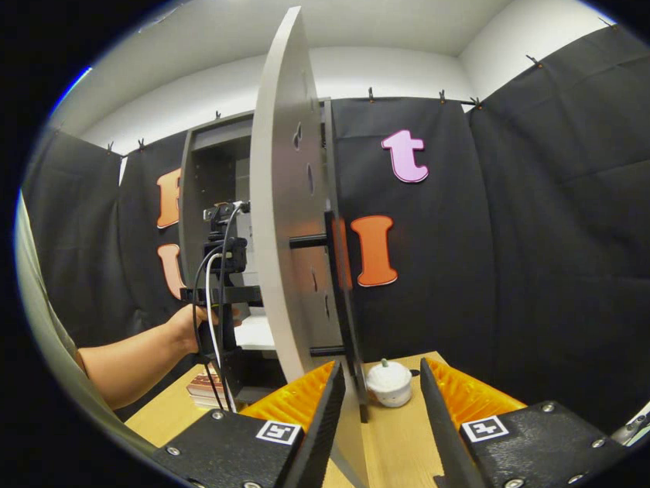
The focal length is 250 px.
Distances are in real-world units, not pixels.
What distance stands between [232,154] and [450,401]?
0.682 meters

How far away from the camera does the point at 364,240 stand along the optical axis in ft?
2.831

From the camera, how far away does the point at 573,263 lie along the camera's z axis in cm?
47.4

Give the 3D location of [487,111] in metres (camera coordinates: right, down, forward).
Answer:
(0.663, -0.678, 0.759)

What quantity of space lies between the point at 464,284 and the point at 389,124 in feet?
2.587

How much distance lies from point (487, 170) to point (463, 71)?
0.757 meters

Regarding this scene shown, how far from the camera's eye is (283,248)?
0.158 m

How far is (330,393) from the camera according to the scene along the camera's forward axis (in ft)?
0.346

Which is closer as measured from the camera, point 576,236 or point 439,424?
point 439,424

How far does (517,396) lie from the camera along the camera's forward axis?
0.611 metres

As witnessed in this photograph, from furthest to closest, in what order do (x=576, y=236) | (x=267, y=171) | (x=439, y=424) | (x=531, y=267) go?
(x=531, y=267)
(x=576, y=236)
(x=267, y=171)
(x=439, y=424)

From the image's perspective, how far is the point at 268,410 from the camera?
0.285 feet

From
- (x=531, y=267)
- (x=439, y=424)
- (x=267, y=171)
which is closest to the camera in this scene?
(x=439, y=424)

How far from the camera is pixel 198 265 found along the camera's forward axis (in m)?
0.579

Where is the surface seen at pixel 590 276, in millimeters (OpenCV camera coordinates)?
(761, 106, 403)

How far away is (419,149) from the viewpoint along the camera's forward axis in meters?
0.857

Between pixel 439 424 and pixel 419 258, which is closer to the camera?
pixel 439 424

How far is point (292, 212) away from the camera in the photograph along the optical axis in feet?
0.634

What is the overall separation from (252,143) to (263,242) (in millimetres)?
73

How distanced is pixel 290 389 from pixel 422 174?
3.023 feet

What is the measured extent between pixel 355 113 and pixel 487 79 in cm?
71.3

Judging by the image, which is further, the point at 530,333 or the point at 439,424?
the point at 530,333

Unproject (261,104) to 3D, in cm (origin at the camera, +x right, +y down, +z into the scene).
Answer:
(-5.1, -11.0, 14.7)
